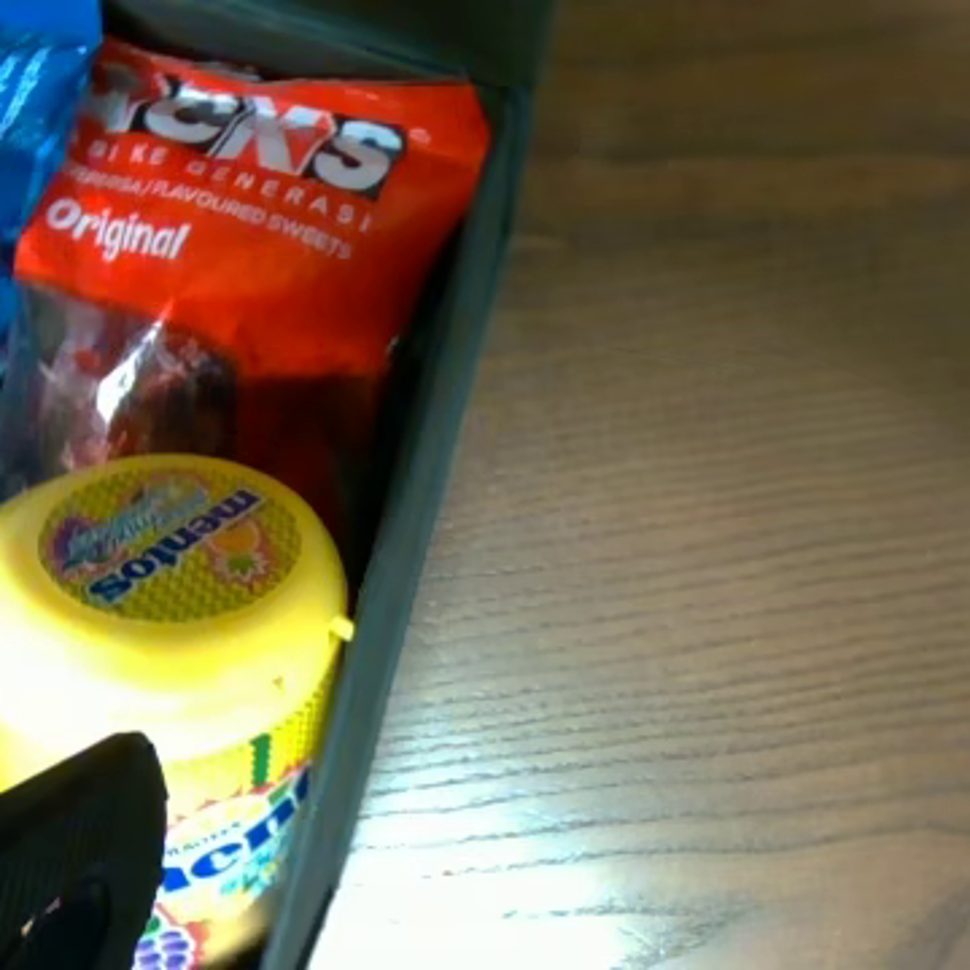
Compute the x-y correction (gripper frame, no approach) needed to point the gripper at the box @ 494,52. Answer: 2.2 cm to the left and 7.8 cm up
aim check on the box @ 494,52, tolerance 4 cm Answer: no
